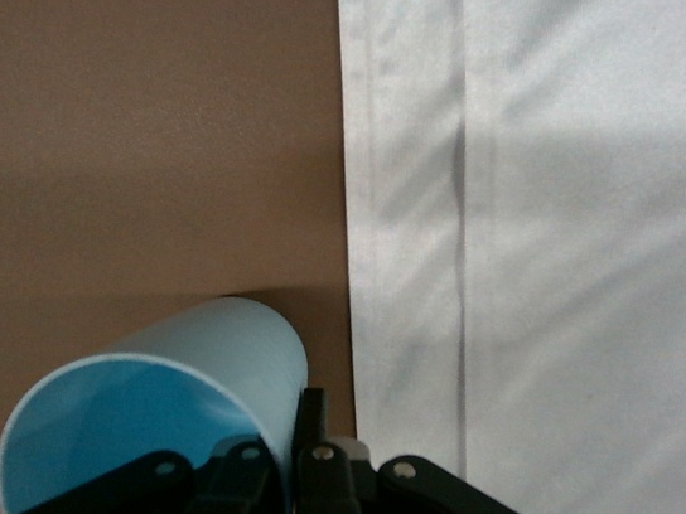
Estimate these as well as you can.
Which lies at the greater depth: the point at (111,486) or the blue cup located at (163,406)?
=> The blue cup located at (163,406).
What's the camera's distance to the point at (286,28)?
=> Close to 171 mm.
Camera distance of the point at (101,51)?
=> The point at (101,51) sits about 173 mm away.
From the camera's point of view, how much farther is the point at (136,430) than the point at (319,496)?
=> 77 mm, approximately.
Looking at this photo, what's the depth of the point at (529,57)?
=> Looks like 171 mm.
